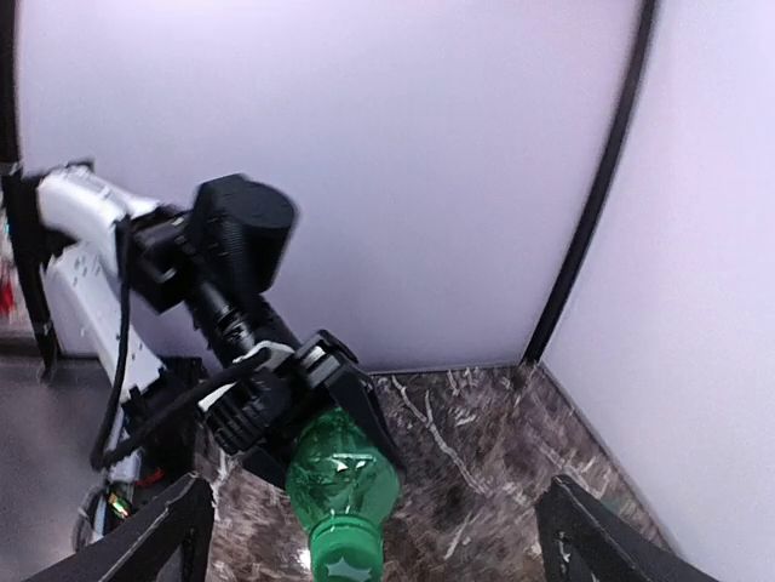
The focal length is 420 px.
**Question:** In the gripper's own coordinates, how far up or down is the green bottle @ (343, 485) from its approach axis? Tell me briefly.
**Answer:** The gripper should go 7.8 cm down.

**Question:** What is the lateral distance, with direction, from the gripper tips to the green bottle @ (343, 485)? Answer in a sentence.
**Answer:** Seen from the wrist camera, the green bottle @ (343, 485) is offset from the fingertips by 1.7 cm to the left.

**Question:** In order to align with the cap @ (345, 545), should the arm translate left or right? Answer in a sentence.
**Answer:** For alignment with the cap @ (345, 545), the direction of travel is left.

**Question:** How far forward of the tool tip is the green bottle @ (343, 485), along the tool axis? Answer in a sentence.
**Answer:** The approach-axis offset between the TCP and the green bottle @ (343, 485) is 6.6 cm.

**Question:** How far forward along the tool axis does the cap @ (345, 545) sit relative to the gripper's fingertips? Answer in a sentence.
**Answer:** The gripper's remaining advance to be level with the cap @ (345, 545) is 2.3 cm.

